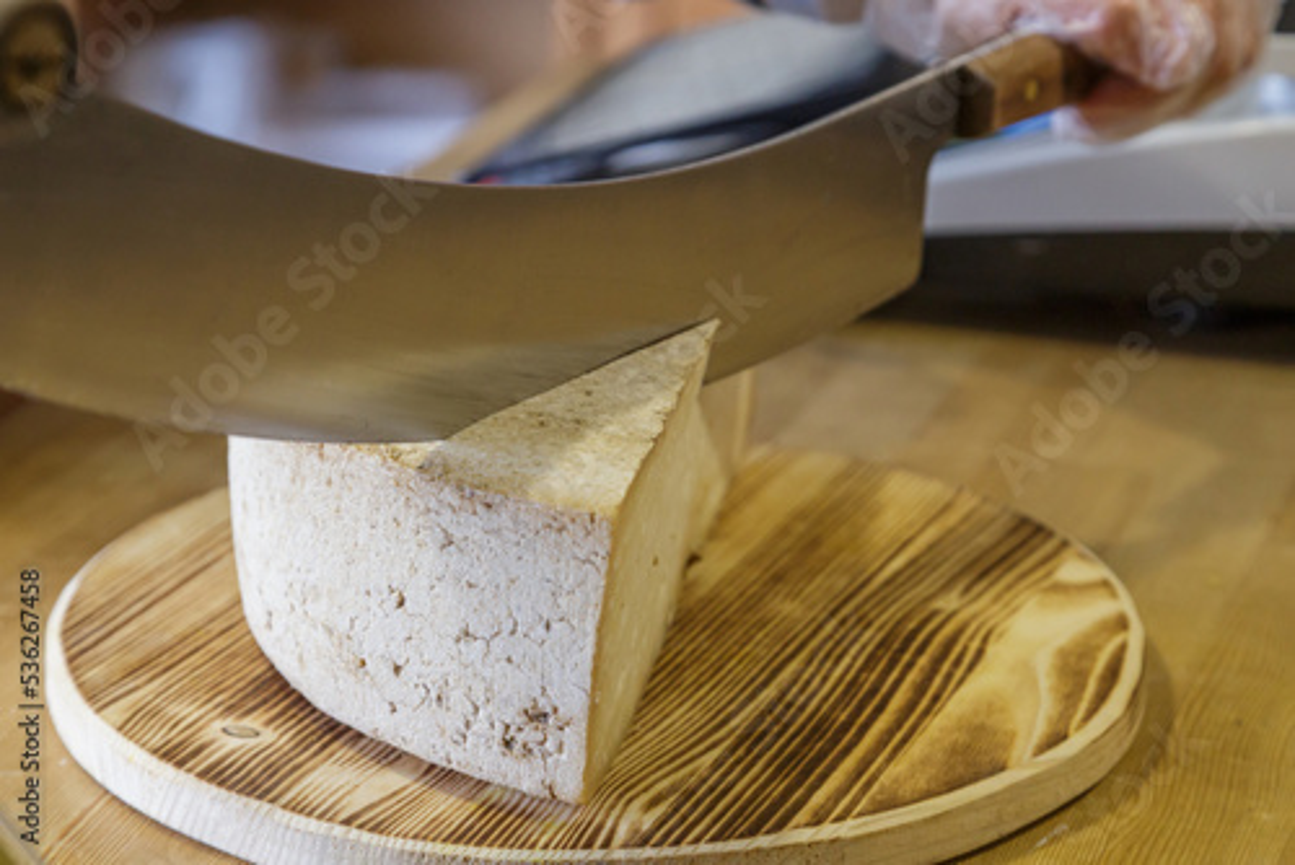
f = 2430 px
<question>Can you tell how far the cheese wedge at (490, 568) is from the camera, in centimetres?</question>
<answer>66.3</answer>
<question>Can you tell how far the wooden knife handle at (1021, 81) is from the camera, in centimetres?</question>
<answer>82.8</answer>
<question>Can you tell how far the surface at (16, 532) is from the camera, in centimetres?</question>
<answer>85.1</answer>
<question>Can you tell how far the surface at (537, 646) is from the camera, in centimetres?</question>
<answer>66.7</answer>
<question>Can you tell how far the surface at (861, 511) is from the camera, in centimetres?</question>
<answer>85.8</answer>
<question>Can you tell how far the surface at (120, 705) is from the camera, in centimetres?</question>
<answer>71.7</answer>
